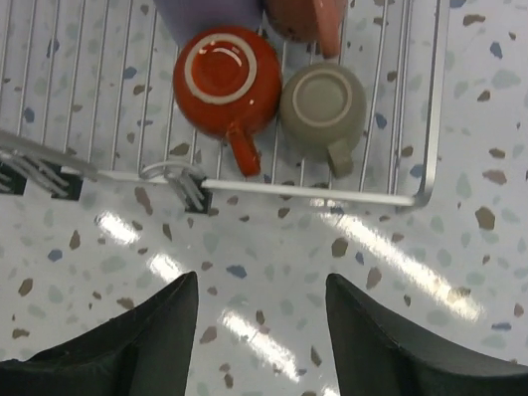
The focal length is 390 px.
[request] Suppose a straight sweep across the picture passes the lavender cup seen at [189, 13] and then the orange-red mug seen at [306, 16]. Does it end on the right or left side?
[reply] right
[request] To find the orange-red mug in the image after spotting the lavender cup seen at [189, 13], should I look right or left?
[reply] right
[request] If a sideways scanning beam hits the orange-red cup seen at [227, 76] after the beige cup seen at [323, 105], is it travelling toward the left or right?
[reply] left
